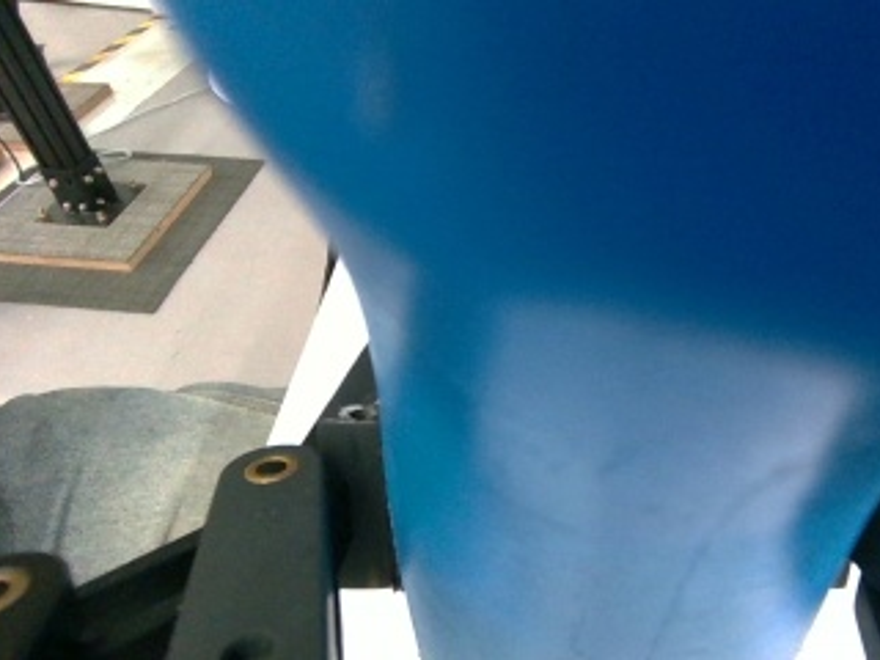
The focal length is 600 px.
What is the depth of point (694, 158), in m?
0.037
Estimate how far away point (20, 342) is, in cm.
111.6
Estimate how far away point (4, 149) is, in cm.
148.8
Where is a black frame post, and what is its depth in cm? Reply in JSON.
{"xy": [37, 116], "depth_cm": 122.3}
